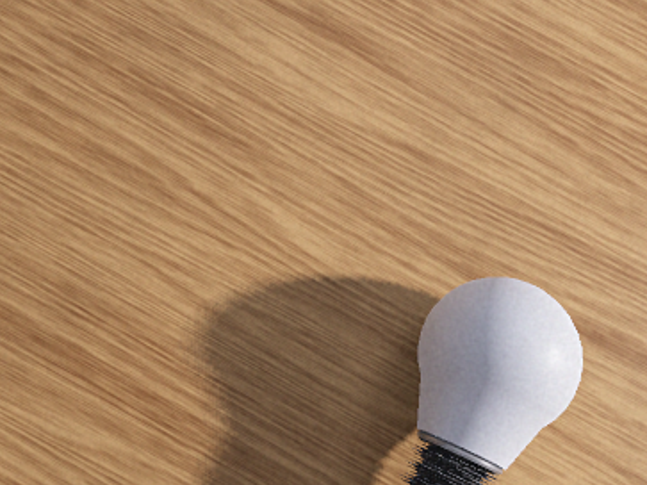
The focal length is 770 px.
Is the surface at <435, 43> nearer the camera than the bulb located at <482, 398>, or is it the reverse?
the bulb located at <482, 398>
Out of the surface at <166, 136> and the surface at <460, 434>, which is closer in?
the surface at <460, 434>
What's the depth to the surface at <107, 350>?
approx. 9.1 inches
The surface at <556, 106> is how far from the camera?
approx. 10.5 inches
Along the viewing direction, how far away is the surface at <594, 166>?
approx. 10.5 inches
